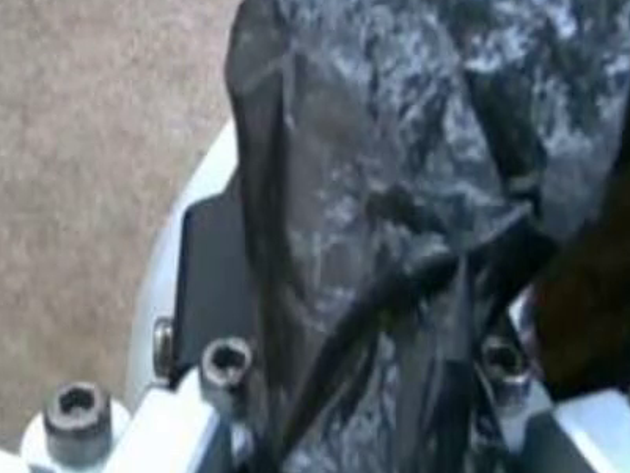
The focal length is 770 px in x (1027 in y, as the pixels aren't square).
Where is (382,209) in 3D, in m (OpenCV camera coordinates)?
(0.007, -0.002, 0.087)

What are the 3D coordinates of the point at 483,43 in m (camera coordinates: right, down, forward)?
(0.019, -0.017, 0.091)

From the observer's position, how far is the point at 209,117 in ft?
2.062

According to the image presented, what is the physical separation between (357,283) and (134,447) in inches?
1.12

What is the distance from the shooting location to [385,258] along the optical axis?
0.282 ft

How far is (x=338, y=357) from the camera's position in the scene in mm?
87

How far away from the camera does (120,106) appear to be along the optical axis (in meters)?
0.603

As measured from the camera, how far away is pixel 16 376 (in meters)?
0.479

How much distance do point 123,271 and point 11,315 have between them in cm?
8.1

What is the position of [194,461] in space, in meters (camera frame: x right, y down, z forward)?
(-0.013, 0.018, 0.084)

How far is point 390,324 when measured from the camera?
3.42 inches

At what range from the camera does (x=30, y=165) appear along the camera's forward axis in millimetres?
550

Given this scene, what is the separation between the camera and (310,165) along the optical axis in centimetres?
9.0

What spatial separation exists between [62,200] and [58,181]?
1.3 cm

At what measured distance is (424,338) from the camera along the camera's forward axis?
0.086m

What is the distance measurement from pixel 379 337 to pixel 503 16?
32mm
